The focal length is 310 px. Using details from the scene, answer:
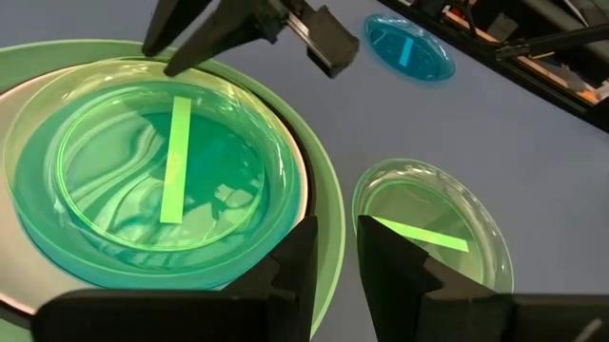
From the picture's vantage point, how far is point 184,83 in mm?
232

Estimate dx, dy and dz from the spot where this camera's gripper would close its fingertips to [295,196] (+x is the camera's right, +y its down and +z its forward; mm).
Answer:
(-18, -4, 96)

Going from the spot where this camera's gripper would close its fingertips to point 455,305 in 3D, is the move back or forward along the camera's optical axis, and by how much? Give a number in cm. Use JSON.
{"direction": "back", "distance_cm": 6.2}

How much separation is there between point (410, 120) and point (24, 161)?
349mm

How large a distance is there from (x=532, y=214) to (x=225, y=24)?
369 millimetres

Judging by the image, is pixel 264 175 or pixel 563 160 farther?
pixel 563 160

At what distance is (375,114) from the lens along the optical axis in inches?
13.83

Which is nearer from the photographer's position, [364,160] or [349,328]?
[349,328]

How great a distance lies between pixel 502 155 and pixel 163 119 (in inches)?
15.58

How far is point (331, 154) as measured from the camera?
0.294 metres

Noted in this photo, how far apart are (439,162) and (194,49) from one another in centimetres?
26.9

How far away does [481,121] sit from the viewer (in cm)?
42.5

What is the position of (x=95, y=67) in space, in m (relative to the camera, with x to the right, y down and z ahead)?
(-0.143, -0.072, 0.206)

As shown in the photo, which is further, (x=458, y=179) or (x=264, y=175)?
(x=458, y=179)

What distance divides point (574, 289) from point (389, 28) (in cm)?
41.2

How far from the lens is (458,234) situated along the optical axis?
285mm

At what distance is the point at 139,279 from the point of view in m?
0.162

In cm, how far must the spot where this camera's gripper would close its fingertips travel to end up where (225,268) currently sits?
10.0

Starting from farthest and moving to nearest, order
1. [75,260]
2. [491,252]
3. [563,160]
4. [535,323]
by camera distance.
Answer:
[563,160], [491,252], [75,260], [535,323]

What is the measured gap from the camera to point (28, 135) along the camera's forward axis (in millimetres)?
179

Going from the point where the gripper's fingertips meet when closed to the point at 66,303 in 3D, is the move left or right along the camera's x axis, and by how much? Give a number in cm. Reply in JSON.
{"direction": "left", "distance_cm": 3.8}

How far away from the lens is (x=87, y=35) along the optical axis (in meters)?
0.276

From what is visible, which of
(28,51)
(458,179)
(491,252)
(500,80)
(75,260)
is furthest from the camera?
(500,80)

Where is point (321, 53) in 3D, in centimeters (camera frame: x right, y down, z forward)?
(0.8, -7.3, 18.6)

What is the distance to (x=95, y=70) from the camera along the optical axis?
0.677 feet

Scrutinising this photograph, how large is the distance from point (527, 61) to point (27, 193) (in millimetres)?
745

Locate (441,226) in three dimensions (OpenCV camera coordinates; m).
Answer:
(0.124, 0.049, 0.284)
